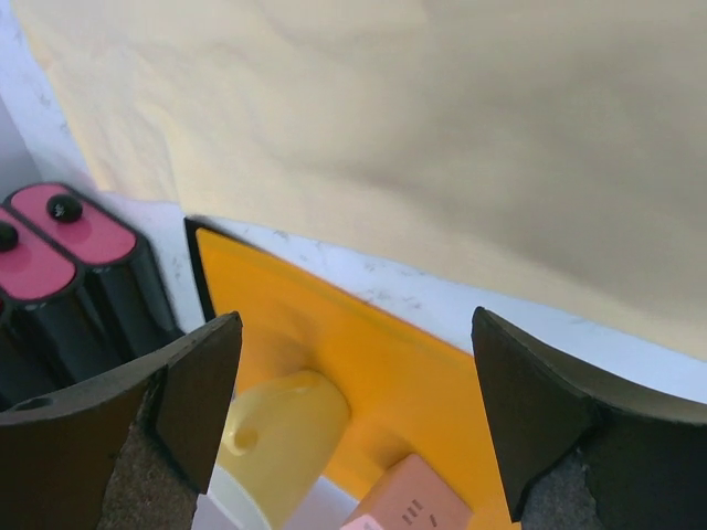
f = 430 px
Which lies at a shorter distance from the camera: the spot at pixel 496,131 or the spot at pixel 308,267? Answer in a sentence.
The spot at pixel 496,131 is in front.
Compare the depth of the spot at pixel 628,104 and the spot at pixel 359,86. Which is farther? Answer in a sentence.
The spot at pixel 359,86 sits farther back.
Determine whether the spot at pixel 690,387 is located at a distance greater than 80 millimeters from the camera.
yes
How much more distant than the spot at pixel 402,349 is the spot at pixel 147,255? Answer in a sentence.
My estimate is 152 millimeters.
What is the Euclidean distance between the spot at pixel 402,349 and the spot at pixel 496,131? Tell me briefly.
Approximately 147 millimeters.
